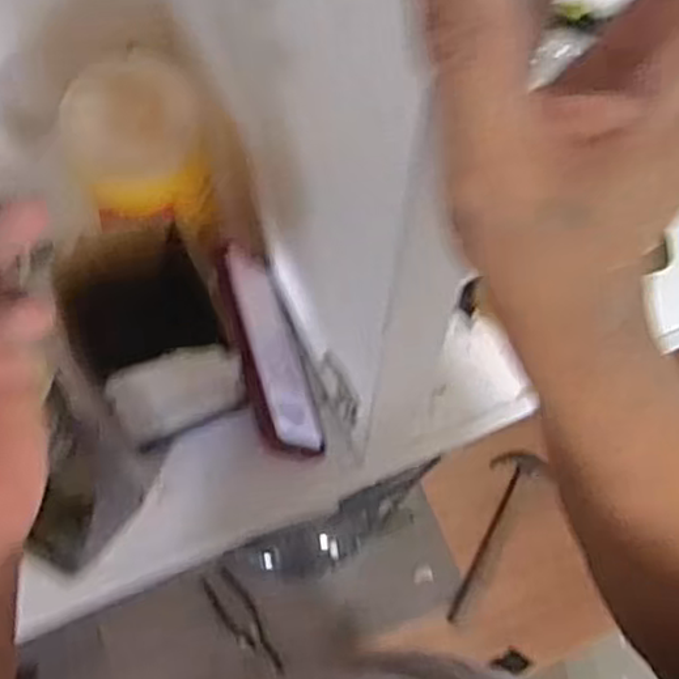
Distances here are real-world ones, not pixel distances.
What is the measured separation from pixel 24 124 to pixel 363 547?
0.90 metres

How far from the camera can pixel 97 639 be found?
4.410 feet

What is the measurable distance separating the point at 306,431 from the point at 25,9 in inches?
15.25

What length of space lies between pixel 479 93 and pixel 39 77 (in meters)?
0.60

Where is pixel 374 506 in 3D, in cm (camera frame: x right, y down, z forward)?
(5.8, 27.5, 142.2)

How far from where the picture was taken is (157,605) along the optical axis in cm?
136.6

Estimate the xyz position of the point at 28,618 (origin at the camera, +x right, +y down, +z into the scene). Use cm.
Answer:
(-22.5, 20.1, 62.4)

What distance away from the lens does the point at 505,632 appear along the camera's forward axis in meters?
1.36

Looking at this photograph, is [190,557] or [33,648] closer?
[190,557]

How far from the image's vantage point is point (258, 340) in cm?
64.4

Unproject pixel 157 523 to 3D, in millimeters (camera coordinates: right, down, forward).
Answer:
(-139, 141, 664)

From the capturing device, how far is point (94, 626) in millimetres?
1346

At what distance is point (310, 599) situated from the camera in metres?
1.40

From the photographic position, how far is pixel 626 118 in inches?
8.42

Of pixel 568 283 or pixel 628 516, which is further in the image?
pixel 628 516

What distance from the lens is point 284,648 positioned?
4.490 feet

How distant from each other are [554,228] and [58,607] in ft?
1.74

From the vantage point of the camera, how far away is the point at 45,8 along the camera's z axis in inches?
27.83

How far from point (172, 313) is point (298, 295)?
122 millimetres

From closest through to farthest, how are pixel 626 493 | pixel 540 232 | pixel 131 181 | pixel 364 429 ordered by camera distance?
pixel 540 232 → pixel 626 493 → pixel 131 181 → pixel 364 429

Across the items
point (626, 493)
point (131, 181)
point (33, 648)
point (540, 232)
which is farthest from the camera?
point (33, 648)

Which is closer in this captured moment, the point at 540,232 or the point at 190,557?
the point at 540,232

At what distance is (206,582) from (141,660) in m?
0.15
